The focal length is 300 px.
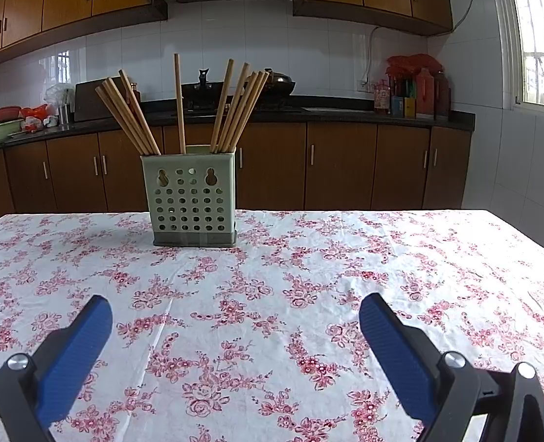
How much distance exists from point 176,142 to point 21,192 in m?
1.14

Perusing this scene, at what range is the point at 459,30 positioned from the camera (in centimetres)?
148.1

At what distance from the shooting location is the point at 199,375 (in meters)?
0.23

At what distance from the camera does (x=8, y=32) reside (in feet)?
3.80

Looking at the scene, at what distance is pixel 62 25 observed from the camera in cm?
125.1

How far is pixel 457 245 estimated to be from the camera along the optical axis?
18.36 inches

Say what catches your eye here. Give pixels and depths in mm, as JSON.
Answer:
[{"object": "counter", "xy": [353, 115], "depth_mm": 1543}]

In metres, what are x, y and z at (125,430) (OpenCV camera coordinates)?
(-0.104, 0.159, 0.165)

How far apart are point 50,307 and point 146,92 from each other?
77.27 inches

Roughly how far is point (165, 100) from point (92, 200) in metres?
0.87

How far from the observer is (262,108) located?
1.60 meters

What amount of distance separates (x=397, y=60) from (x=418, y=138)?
28.58 inches

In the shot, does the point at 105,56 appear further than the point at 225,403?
Yes

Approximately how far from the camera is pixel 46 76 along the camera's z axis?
1.66 m

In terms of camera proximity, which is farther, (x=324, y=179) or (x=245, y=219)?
(x=324, y=179)

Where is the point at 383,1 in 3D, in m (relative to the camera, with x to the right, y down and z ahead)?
(0.762, -1.380, 1.448)

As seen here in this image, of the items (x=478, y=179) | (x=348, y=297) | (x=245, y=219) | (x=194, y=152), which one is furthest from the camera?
(x=478, y=179)

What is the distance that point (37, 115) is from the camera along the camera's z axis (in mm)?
1657
